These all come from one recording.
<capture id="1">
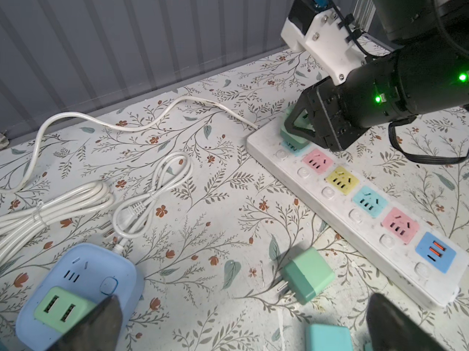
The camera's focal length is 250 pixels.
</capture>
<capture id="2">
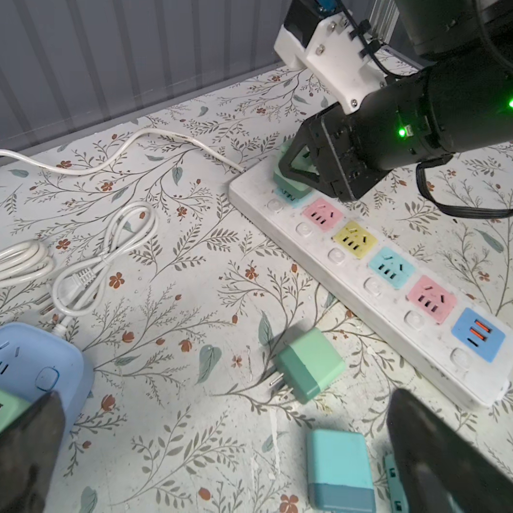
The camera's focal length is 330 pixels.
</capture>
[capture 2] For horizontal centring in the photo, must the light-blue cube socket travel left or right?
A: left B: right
A
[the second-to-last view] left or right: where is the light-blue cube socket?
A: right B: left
A
